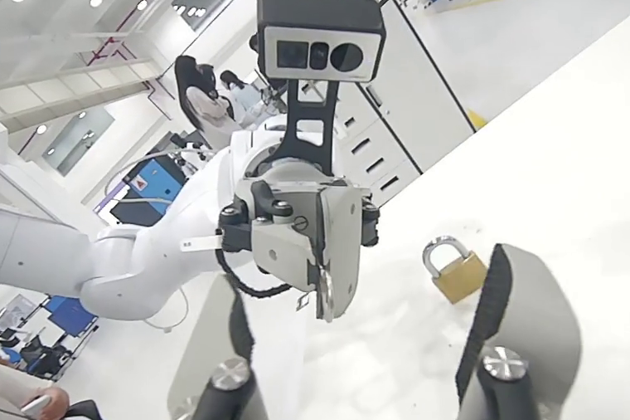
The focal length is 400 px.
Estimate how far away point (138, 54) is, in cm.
585.1
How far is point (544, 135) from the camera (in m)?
0.456
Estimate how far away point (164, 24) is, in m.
5.745
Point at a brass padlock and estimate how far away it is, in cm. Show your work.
Location: (467, 275)
Opposite edges: (433, 283), (470, 251)
Size in pixels = sqrt((470 - 433)^2 + (283 - 251)^2) = 49 px
Actual size ≈ 4.2 cm
Depth = focal length * actual size / size in pixels = 400 * 4.2 / 49 = 34.3 cm
